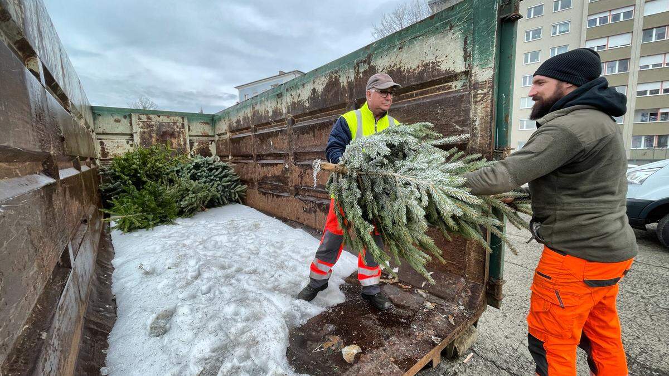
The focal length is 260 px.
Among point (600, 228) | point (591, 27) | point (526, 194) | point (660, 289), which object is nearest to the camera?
point (600, 228)

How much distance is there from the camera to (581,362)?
2141 millimetres

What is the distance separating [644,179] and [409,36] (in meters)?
5.36

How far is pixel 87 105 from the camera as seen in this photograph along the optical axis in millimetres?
5176

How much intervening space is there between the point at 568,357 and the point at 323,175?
303cm

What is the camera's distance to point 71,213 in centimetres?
192

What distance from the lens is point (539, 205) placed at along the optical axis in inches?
69.1

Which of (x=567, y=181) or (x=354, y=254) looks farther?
(x=354, y=254)

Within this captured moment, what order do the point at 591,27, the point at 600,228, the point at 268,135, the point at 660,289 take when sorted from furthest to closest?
the point at 591,27 → the point at 268,135 → the point at 660,289 → the point at 600,228

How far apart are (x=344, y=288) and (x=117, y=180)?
16.8 ft

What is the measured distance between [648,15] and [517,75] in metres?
8.88

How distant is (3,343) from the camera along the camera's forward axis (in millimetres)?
837

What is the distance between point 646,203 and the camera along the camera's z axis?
178 inches

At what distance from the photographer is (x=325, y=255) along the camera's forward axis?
2484 millimetres

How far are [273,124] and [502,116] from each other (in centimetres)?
391

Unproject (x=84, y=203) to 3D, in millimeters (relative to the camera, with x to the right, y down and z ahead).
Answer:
(-2521, 157, 2641)

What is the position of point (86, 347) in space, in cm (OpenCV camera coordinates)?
(-151, 97, 159)

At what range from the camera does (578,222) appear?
1.57 meters

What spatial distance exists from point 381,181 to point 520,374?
6.17ft

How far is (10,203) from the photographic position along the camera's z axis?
0.96 m

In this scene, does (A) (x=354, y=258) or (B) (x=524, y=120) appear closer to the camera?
(A) (x=354, y=258)

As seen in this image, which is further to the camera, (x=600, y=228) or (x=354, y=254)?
(x=354, y=254)

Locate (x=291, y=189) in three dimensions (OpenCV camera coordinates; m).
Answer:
(-0.77, 0.02, 4.70)
